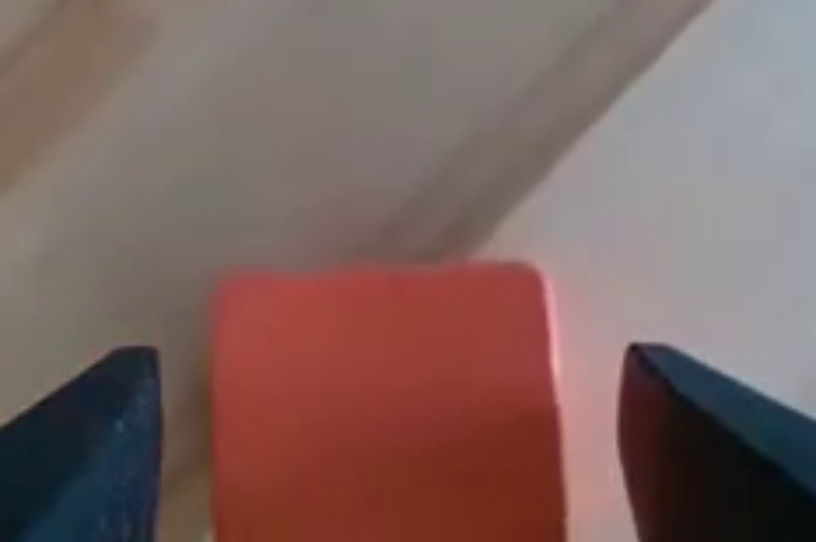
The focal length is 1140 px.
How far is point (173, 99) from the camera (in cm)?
13.2
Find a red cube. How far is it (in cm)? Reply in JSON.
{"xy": [386, 435], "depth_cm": 9.9}
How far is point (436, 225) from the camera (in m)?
0.13
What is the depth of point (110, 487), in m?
0.08
